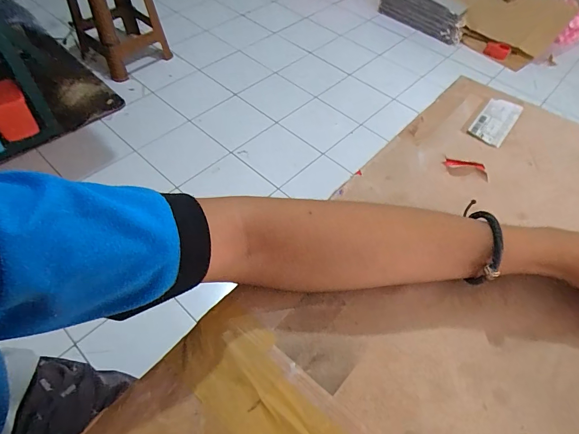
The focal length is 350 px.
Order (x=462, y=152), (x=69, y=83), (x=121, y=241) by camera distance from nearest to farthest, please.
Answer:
(x=121, y=241) → (x=462, y=152) → (x=69, y=83)

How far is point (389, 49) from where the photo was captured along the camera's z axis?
7.174 feet

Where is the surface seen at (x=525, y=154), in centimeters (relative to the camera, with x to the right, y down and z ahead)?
(26.4, -7.0, 39.6)

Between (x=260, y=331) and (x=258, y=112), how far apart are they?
1.654 meters

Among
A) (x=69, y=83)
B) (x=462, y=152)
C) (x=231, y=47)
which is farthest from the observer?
(x=231, y=47)

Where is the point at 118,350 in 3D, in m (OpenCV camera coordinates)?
(-0.266, 0.208, 0.549)

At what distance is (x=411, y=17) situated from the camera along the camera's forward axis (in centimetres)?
234.1

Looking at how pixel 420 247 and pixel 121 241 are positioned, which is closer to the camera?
pixel 121 241

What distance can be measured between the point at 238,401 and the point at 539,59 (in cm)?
287.2

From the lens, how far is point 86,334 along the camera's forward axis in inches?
21.26

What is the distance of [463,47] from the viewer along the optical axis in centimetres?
225.4

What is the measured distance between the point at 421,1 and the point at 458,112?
2.320 meters

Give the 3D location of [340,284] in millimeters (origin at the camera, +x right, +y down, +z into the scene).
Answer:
(38, 50, 262)

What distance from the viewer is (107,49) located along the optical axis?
200.5 centimetres

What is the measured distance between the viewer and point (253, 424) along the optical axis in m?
0.229

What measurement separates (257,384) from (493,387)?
0.164 metres

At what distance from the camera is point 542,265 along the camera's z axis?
10.16 inches

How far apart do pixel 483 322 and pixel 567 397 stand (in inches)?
2.62

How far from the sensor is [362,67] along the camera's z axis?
2113mm

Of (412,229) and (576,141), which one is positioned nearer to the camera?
(412,229)

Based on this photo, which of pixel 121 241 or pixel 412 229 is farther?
pixel 412 229

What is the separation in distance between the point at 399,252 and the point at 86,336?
0.507 meters

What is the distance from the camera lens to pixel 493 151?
398 millimetres
